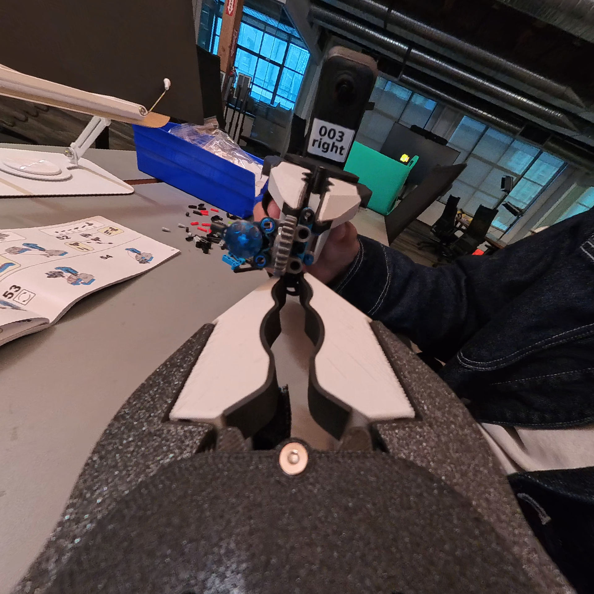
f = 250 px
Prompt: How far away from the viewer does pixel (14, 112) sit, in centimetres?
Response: 211.8 cm from the camera.

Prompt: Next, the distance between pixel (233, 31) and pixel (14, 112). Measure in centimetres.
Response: Around 273.5 cm, point to point.

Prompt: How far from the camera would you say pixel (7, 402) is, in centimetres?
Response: It's 15.8 cm away.

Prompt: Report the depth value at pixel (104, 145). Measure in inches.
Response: The depth is 75.7 in.

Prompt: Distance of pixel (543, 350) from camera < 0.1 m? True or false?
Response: false

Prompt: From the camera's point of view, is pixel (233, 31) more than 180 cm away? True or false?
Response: true

